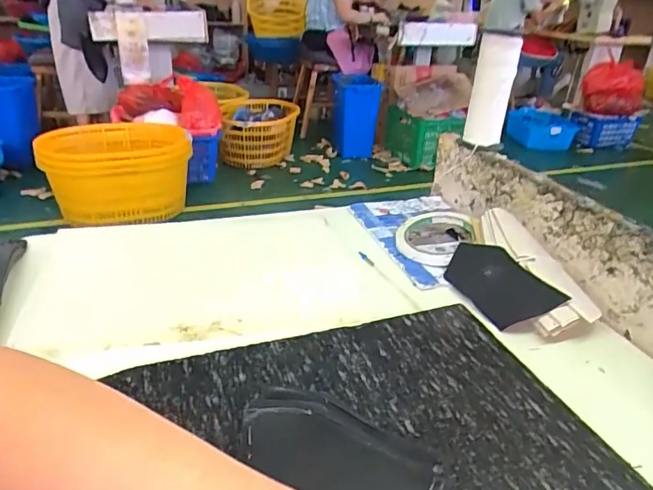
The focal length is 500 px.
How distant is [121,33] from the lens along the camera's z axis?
255.9 centimetres

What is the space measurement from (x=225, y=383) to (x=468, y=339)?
205 mm

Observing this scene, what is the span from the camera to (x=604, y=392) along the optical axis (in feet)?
1.327

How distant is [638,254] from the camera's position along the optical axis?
44.8 cm

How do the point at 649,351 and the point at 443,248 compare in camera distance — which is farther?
the point at 443,248

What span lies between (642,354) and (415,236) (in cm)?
27.0

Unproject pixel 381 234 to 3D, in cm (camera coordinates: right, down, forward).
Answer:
(6.8, -1.3, 62.8)

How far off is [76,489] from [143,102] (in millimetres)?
2731

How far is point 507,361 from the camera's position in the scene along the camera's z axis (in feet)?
1.309

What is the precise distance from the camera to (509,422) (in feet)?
1.133

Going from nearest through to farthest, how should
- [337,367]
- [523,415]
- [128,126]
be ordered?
[523,415] < [337,367] < [128,126]

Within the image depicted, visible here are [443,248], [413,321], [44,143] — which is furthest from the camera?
[44,143]

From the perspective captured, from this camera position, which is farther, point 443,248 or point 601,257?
point 443,248

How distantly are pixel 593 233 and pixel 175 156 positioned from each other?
6.753ft

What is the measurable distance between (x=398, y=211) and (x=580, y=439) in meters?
0.400

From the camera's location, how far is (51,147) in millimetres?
2105

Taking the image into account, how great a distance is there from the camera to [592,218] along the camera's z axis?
0.489 meters

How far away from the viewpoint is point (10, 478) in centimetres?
21.5

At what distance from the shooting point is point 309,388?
36.4 cm

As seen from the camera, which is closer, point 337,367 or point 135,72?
point 337,367

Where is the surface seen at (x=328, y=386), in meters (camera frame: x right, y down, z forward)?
(0.001, 0.104, 0.369)

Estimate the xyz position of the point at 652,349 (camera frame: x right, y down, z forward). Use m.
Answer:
(0.288, 0.092, 0.444)

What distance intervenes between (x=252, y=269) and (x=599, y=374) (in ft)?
1.337
